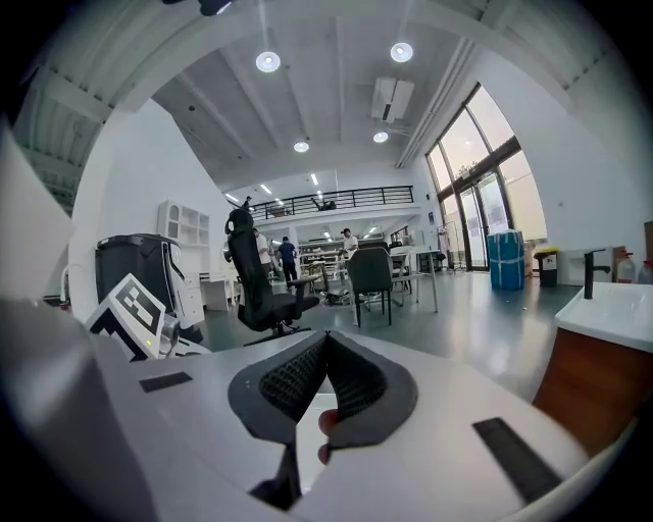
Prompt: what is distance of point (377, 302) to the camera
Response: ~240 cm.

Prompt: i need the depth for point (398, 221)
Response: ~639 cm.

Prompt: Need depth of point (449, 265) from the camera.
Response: ~424 cm.

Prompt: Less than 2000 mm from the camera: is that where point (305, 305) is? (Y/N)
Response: Y.

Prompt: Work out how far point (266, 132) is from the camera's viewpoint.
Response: ~475 cm.

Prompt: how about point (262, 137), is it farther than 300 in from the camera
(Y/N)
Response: N.

